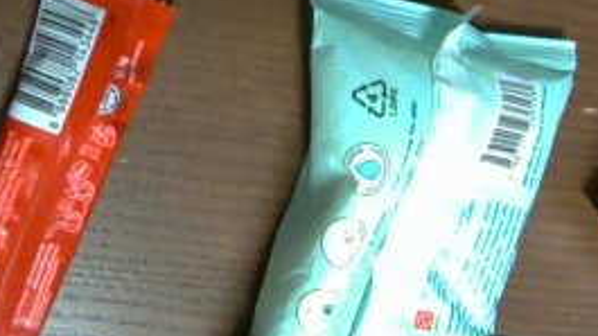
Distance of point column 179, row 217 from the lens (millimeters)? approximately 199 millimeters
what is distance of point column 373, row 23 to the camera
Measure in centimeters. approximately 19.2 centimeters
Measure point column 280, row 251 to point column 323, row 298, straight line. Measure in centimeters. approximately 1.8 centimeters
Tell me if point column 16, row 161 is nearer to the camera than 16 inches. yep
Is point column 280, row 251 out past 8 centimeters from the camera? yep
